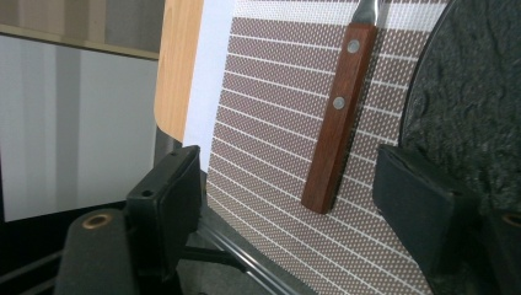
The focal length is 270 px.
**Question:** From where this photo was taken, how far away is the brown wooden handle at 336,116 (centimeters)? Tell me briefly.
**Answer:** Somewhere near 13 centimetres.

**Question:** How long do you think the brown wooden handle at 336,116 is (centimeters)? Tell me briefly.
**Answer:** It measures roughly 10 centimetres.

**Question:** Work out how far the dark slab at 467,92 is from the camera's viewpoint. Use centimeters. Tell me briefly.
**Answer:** Roughly 9 centimetres.

